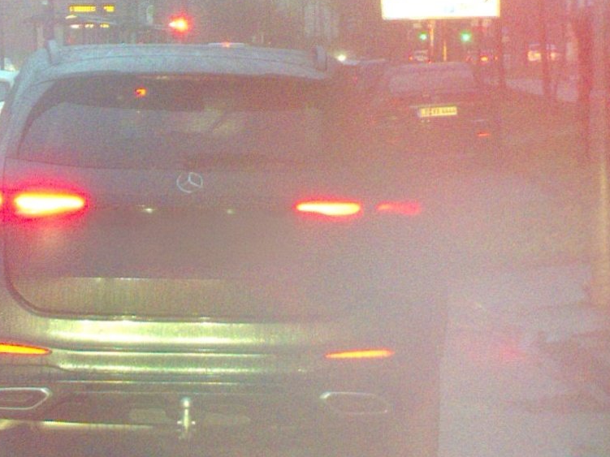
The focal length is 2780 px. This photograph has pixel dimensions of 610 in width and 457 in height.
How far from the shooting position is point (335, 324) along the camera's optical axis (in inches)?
355

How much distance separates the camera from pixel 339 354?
29.6 ft

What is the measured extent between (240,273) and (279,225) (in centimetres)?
20

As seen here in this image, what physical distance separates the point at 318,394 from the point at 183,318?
0.50 meters

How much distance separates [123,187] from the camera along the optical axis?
8.94 m

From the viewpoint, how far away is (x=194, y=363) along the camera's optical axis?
8994 mm

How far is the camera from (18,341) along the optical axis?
896 centimetres

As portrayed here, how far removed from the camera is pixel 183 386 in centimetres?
898

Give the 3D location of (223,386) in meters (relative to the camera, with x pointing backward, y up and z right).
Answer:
(-8.96, -0.50, -0.26)

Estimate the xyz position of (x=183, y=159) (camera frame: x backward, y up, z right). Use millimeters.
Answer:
(-8983, 220, -393)

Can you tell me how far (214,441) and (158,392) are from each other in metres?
0.24

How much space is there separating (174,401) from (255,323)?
14.4 inches

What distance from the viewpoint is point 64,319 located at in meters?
8.96

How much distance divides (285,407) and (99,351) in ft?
2.05

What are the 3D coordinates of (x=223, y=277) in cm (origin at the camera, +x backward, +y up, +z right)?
(-901, -16, -26)

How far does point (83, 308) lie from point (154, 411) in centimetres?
40

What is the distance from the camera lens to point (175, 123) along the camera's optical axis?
9.00 metres

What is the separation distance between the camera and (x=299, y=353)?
901cm
